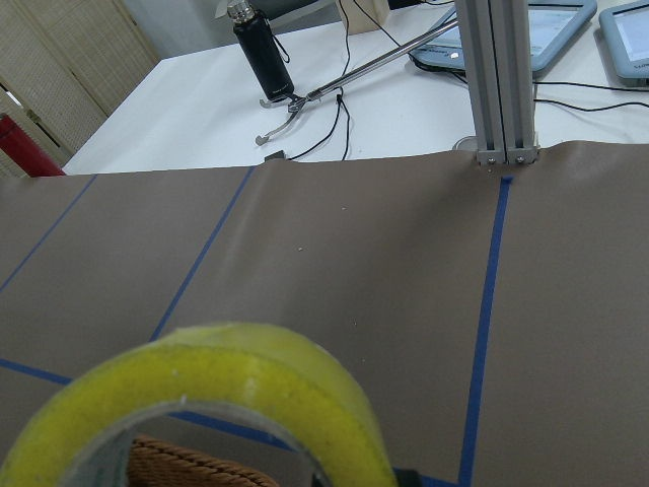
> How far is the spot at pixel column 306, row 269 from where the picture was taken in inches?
Looks like 22.9 in.
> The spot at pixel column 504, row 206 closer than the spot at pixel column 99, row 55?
yes
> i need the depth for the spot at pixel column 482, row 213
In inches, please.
21.2 in from the camera.
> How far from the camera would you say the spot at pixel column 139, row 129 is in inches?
Its depth is about 50.7 in.
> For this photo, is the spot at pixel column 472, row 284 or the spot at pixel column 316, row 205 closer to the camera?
The spot at pixel column 472, row 284, I think.
